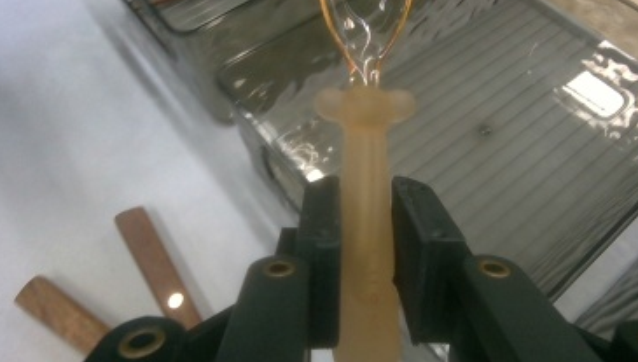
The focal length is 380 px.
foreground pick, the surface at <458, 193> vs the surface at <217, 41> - the surface at <217, 41>
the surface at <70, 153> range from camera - 244 mm
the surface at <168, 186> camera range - 232 mm
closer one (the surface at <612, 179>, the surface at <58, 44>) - the surface at <612, 179>
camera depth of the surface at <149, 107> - 259 mm
